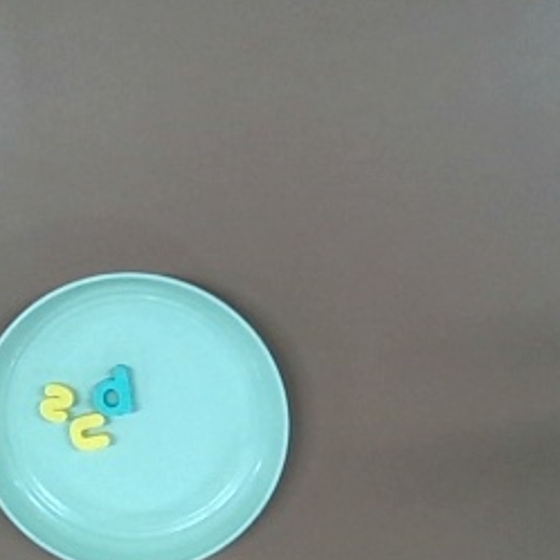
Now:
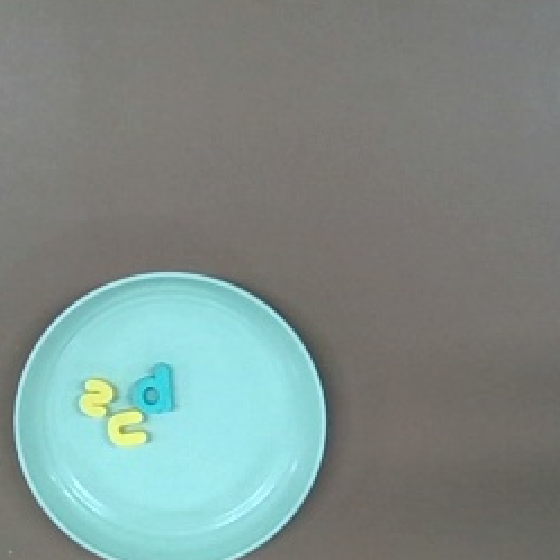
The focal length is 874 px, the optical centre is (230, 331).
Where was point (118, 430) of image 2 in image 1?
[80, 434]
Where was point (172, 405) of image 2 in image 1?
[133, 407]
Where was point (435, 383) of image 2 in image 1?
[398, 371]
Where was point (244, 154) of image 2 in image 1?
[191, 148]
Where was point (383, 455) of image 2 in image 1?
[350, 446]
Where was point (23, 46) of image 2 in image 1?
out of view
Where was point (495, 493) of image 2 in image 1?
[466, 479]
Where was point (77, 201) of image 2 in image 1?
[25, 205]
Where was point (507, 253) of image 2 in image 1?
[464, 235]
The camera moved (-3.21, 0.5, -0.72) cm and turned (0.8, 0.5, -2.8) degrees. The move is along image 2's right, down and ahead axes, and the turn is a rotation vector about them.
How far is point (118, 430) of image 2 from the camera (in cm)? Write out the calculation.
Same point in image 1: (80, 434)
Lens distortion: small
Corrected for the turn = (80, 434) rotated by (-0.8, -0.5, 2.8) degrees = (67, 439)
Disparity in x = 67 - 118 = -51 px
Pixels from centre = 67 - 230 = -163 px
Depth = (focal length * move right - pixels from centre * move ahead) / disparity = (874 * (-3.21) - (-163) * (-0.72)) / (-51) = (-2805.54 - 117.36) / (-51) = -2922.9 / (-51) = 57.3 cm
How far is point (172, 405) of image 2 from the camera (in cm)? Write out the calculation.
Same point in image 1: (133, 407)
Lens distortion: small
Corrected for the turn = (133, 407) rotated by (-0.8, -0.5, 2.8) degrees = (121, 414)
Disparity in x = 121 - 172 = -51 px
Pixels from centre = 121 - 230 = -109 px
Depth = (focal length * move right - pixels from centre * move ahead) / disparity = (874 * (-3.21) - (-109) * (-0.72)) / (-51) = (-2805.54 - 78.48) / (-51) = -2884.02 / (-51) = 56.5 cm
